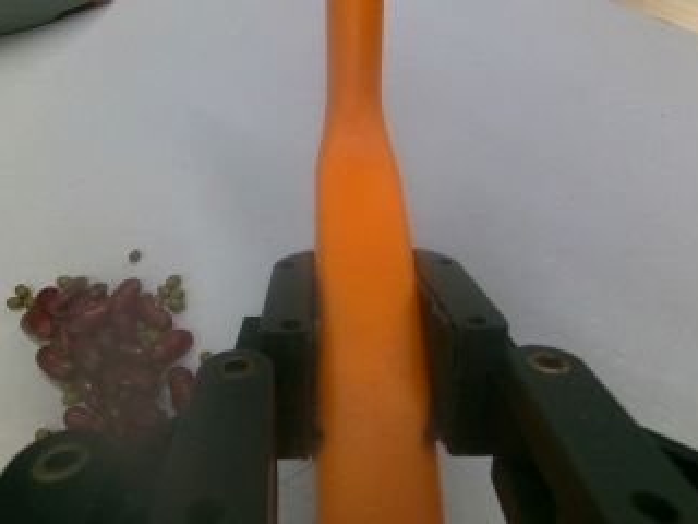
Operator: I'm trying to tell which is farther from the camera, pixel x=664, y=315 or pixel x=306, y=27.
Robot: Pixel x=306, y=27
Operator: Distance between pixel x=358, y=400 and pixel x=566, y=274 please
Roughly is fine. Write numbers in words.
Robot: Thirteen centimetres
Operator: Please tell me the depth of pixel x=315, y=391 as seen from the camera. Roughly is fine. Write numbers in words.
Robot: Eight centimetres
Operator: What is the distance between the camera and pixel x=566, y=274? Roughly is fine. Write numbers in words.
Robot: Nineteen centimetres
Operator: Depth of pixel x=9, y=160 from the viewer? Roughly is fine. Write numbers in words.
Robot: Nineteen centimetres
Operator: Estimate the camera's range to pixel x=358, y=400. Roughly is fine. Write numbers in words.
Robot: Eight centimetres
